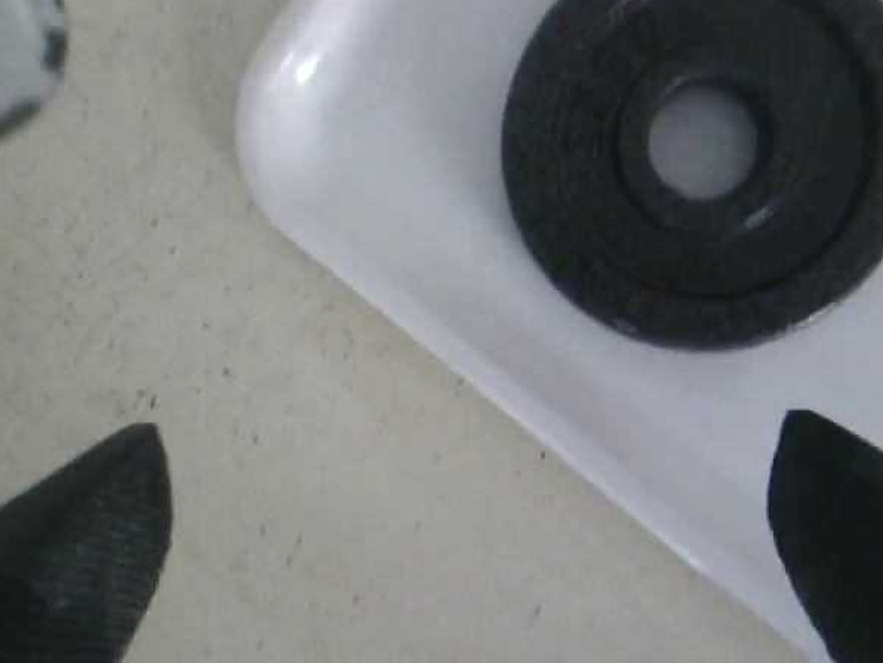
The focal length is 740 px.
Would turning the camera to the right make the black plate @ (712, 139) drift toward the edge of the frame?
=> No.
On a centred gripper, which side is a bumper pad against the black plate @ (712, 139) least needed, left or right?
=> Left.
